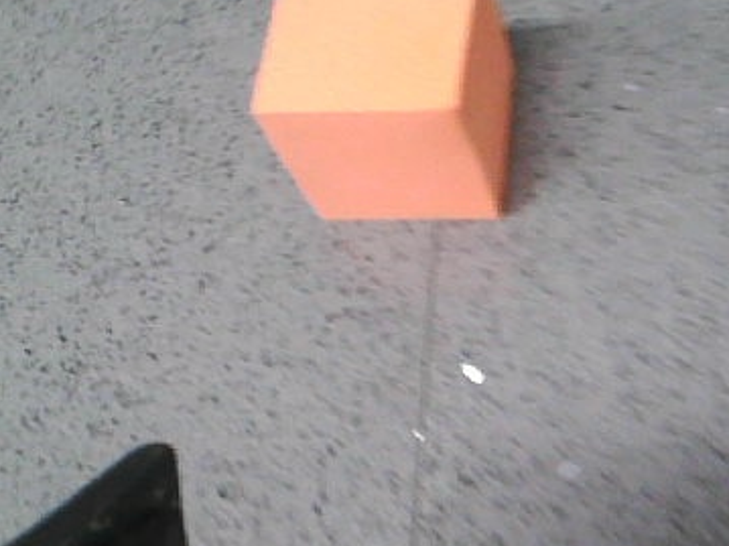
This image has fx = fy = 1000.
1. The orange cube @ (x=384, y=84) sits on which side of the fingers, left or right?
left
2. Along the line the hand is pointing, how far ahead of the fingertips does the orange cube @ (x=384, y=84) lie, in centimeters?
approx. 17.5 cm
